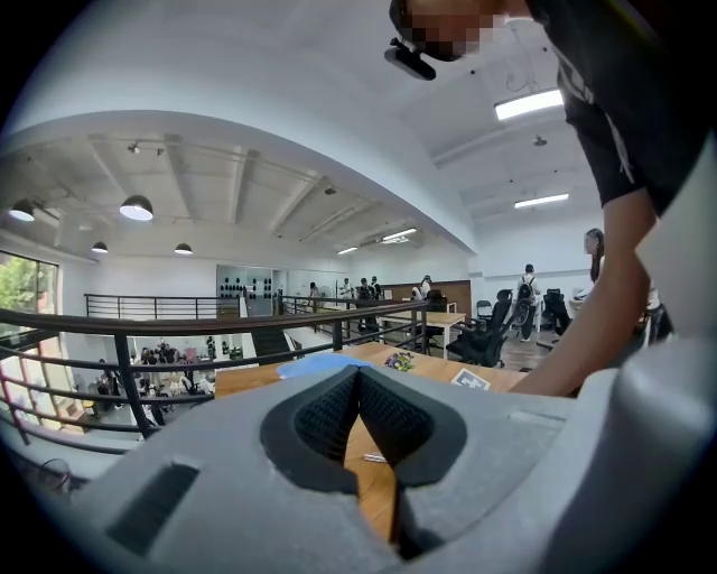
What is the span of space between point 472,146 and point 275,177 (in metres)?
4.031

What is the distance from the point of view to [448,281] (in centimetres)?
528.7

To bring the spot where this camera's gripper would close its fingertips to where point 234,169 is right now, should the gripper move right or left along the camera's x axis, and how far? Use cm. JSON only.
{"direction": "left", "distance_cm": 264.8}

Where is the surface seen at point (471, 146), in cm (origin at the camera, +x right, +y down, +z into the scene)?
(191.0, -233.6, 210.0)

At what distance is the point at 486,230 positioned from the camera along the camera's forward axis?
169.44 inches

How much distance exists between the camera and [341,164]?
1210 millimetres

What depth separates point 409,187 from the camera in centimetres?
190.7

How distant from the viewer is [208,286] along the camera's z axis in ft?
16.244

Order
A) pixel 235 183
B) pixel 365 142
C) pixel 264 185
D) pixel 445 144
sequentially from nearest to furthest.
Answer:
1. pixel 365 142
2. pixel 445 144
3. pixel 235 183
4. pixel 264 185

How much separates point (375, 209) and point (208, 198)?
474.8 cm

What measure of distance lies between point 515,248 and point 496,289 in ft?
4.351

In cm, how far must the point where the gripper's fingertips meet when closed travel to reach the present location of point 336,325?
109.8

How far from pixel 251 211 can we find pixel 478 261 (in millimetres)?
7216

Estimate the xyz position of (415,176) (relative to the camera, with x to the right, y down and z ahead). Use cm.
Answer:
(77.8, -148.1, 206.8)

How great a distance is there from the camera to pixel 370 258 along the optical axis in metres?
6.857

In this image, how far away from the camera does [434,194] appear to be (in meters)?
2.449

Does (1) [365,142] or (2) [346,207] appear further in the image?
(2) [346,207]

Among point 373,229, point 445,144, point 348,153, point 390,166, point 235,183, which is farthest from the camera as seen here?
point 373,229

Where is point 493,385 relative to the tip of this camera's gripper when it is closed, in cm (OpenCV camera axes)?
(53.6, 36.1, 40.7)

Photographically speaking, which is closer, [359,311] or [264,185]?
[359,311]

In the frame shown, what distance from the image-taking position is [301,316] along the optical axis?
1.022 metres

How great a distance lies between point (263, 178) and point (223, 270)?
13.325ft

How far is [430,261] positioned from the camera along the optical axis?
5.538 metres

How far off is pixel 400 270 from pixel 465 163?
408.6cm

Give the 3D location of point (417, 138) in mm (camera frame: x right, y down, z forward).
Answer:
(995, -2473, 2290)

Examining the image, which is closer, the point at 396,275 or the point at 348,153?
the point at 348,153

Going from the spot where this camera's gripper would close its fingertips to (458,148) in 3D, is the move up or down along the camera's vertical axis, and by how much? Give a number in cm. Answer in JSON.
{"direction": "up", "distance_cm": 238.9}
